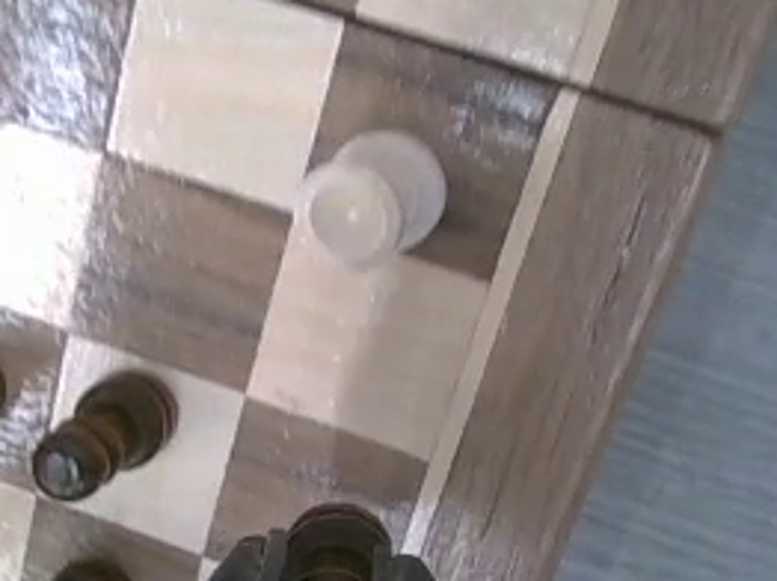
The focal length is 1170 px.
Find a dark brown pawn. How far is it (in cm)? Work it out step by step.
Location: (123, 422)
Edge pixels: (78, 413), (131, 466)
Apparent size = sqrt((131 - 78)**2 + (466 - 413)**2) = 75 px
Real size ~ 1.1 cm
Distance from the camera = focal length * real size / apparent size = 1170 * 1.1 / 75 = 17.2 cm
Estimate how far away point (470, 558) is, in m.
0.18
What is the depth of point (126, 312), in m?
0.18
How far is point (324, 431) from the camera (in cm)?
18.1
